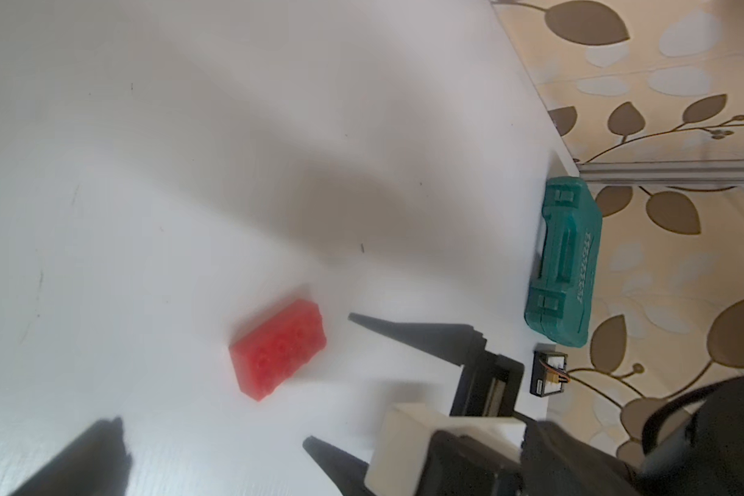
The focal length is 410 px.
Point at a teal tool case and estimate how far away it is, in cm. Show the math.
Location: (557, 312)
Edges: (554, 341), (574, 177)
Span in the image = √((574 - 554)² + (341 - 177)²) = 165 px
Physical span ≈ 24.5 cm
Distance from the camera = focal length · physical span / span in the image = 410 · 24.5 / 165 = 60.9 cm
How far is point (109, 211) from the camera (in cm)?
20.2
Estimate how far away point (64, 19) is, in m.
0.18
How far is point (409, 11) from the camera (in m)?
0.38
